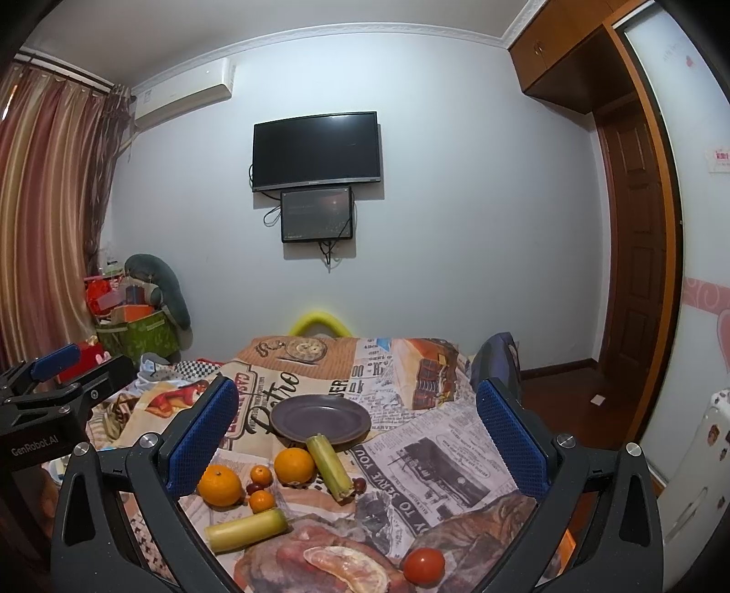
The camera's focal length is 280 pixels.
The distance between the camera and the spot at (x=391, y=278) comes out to 1.57 metres.
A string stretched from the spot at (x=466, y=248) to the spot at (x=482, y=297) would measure 0.31 metres.
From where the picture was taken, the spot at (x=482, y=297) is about 1.59 metres away.
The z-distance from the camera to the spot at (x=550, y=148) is 1.37 metres.
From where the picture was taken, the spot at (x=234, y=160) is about 1.46 metres away.
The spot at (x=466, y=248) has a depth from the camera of 1.53 metres.
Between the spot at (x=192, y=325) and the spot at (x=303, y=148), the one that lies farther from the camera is the spot at (x=192, y=325).
